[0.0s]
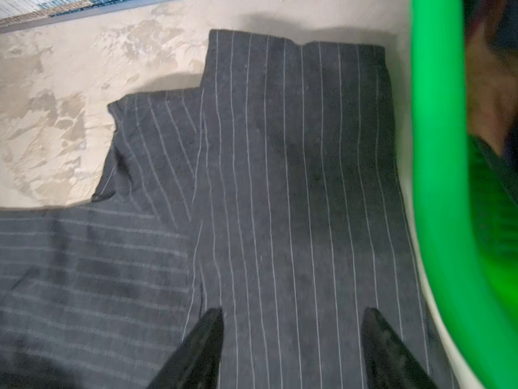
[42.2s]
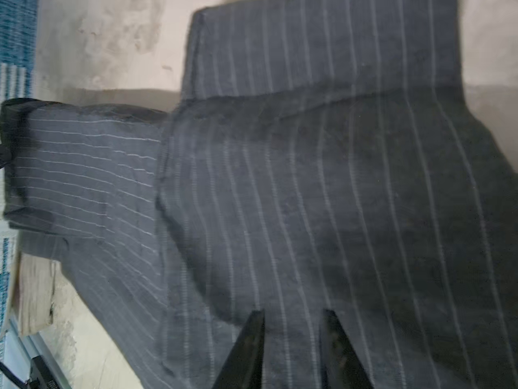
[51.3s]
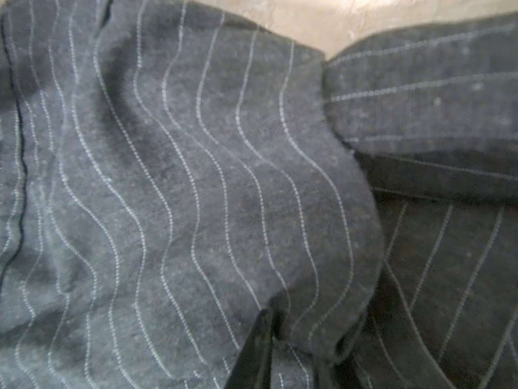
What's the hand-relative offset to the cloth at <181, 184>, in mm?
left: 38 millimeters, up: 40 millimeters, forward: 24 millimeters

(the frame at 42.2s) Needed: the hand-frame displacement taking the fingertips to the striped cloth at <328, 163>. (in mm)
right: 16 millimeters, up: 40 millimeters, forward: 40 millimeters

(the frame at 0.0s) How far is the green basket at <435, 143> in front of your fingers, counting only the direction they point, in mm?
approximately 15 millimeters

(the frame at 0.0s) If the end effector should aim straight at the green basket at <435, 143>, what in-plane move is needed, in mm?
right: 44 millimeters, up: 58 millimeters

